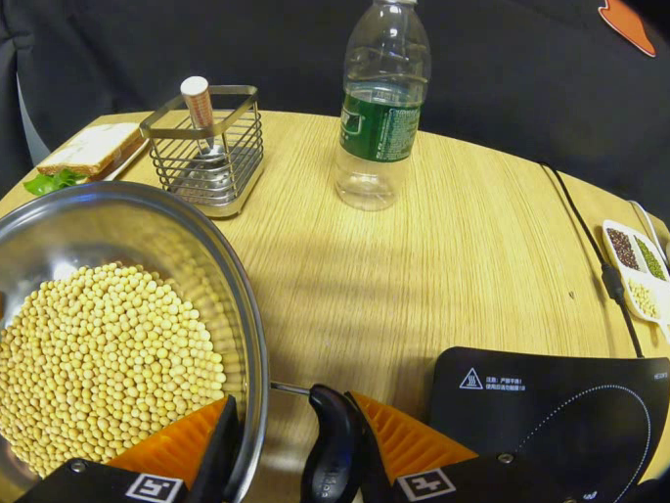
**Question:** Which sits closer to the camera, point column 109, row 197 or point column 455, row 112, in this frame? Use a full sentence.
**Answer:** Point column 109, row 197 and point column 455, row 112 differ in depth, and the closer of them is point column 109, row 197.

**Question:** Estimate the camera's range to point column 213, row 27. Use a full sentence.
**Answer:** From where the picture was taken, point column 213, row 27 is about 34.4 cm away.

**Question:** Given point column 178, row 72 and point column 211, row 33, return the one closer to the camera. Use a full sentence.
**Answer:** In the comparison between point column 178, row 72 and point column 211, row 33, the closer to the camera is point column 211, row 33.

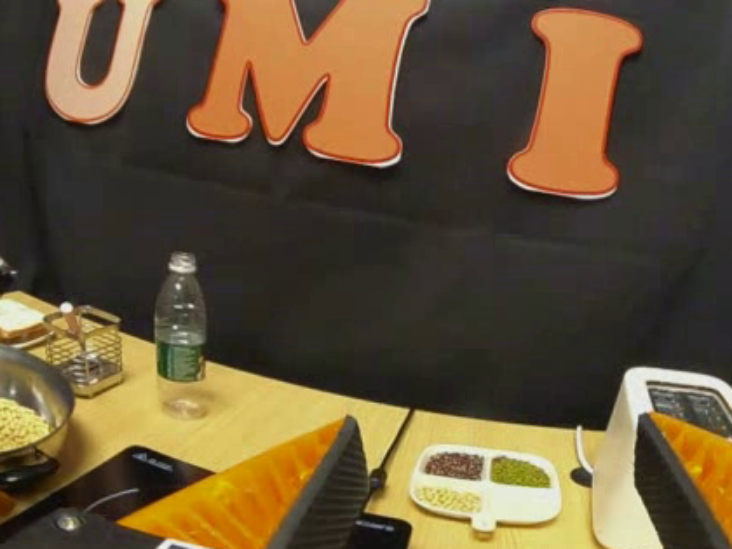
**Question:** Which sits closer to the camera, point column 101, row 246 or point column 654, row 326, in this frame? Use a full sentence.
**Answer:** Point column 101, row 246 and point column 654, row 326 differ in depth, and the closer of them is point column 654, row 326.

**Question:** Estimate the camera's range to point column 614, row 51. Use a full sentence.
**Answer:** From where the picture was taken, point column 614, row 51 is about 65.1 cm away.

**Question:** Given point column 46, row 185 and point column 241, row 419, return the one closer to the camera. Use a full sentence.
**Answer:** In the comparison between point column 46, row 185 and point column 241, row 419, the closer to the camera is point column 241, row 419.

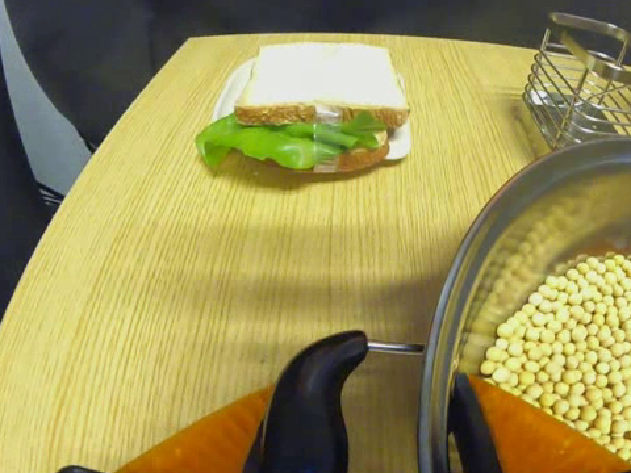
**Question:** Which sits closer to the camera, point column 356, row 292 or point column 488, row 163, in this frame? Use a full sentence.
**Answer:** Point column 356, row 292 and point column 488, row 163 differ in depth, and the closer of them is point column 356, row 292.

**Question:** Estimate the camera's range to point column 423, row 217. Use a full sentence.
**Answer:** From where the picture was taken, point column 423, row 217 is about 22.2 cm away.

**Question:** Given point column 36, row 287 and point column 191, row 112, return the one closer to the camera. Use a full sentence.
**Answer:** In the comparison between point column 36, row 287 and point column 191, row 112, the closer to the camera is point column 36, row 287.

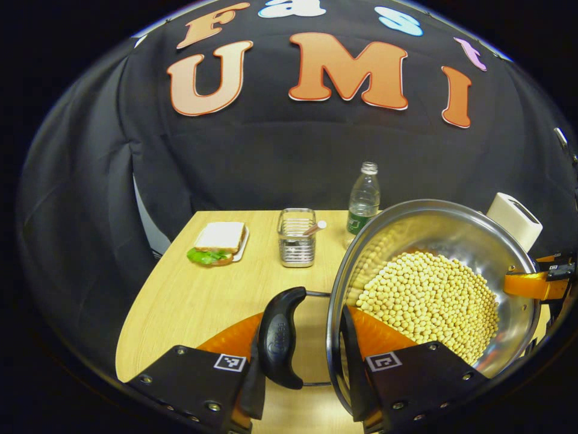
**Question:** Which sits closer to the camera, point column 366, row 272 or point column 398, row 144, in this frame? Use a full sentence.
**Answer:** Point column 366, row 272 and point column 398, row 144 differ in depth, and the closer of them is point column 366, row 272.

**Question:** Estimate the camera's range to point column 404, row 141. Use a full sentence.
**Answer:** From where the picture was taken, point column 404, row 141 is about 43.8 cm away.

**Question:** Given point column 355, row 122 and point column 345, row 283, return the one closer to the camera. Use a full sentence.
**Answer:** In the comparison between point column 355, row 122 and point column 345, row 283, the closer to the camera is point column 345, row 283.

